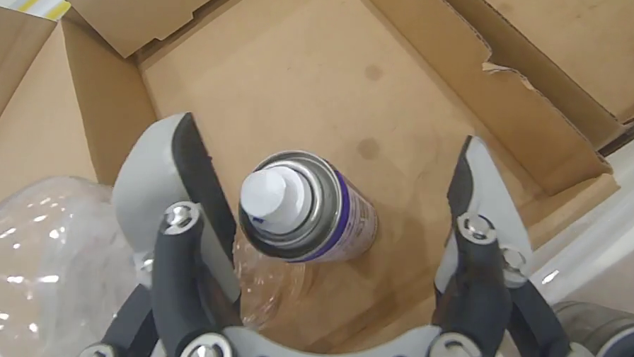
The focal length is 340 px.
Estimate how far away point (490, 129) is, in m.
0.210
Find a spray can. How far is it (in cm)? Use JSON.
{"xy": [309, 214], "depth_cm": 11.8}
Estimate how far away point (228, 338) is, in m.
0.064
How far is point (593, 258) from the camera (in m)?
0.176
